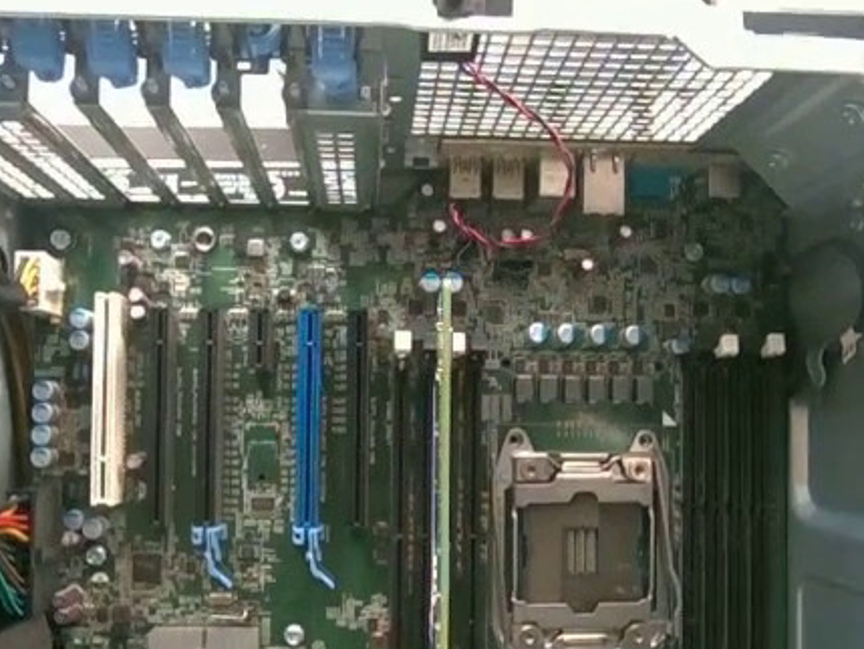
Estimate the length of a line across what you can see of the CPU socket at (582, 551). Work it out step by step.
Real size ≈ 7.7 cm
Endpoints: (494, 551), (671, 551)
Size in the image = 671 − 494 = 177 px
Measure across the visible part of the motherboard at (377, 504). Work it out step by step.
Real size ≈ 30.4 cm
Endpoints: (65, 517), (781, 488)
Size in the image = √((781 − 65)² + (517 − 488)²) = 717 px
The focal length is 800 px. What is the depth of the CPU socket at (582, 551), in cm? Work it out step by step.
Depth = focal length × real size ÷ size in the image = 800 × 7.7 ÷ 177 = 34.8 cm
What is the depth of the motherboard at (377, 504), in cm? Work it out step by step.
Depth = focal length × real size ÷ size in the image = 800 × 30.4 ÷ 717 = 33.9 cm
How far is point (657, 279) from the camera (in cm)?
34.5
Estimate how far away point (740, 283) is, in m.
0.34
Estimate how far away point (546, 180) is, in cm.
31.4
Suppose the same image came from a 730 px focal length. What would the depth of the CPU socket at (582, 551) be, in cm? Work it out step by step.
Depth = focal length × real size ÷ size in the image = 730 × 7.7 ÷ 177 = 31.8 cm
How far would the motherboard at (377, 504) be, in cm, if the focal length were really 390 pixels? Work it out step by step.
Depth = focal length × real size ÷ size in the image = 390 × 30.4 ÷ 717 = 16.5 cm
